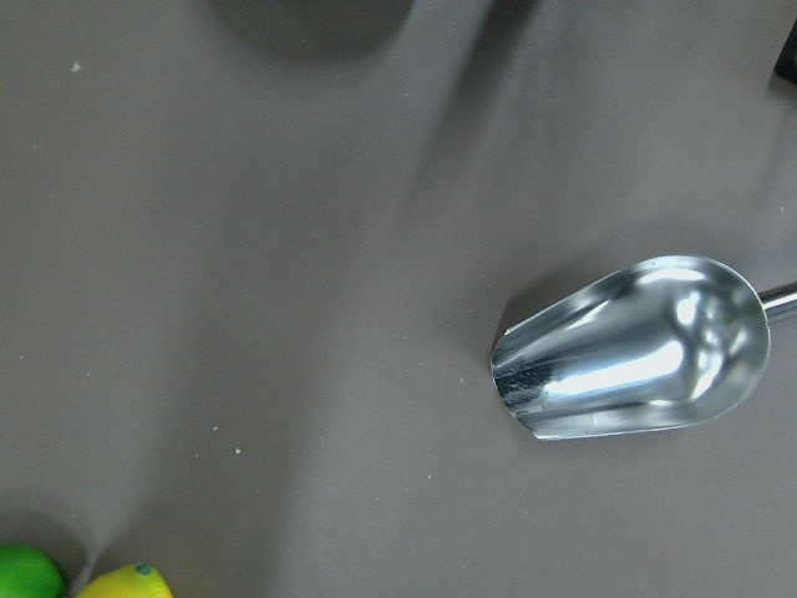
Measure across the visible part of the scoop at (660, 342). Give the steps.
Real size ~ 15.3 cm
Endpoints: (491, 361), (770, 331)
Apparent size = sqrt((770 - 491)**2 + (361 - 331)**2) = 281 px
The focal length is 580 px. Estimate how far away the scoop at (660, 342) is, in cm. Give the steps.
Depth = focal length * real size / apparent size = 580 * 15.3 / 281 = 31.6 cm
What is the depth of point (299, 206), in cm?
34.7
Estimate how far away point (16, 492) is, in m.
0.350
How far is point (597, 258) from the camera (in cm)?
35.4
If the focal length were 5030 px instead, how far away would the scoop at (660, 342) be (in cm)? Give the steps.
Depth = focal length * real size / apparent size = 5030 * 15.3 / 281 = 273.9 cm
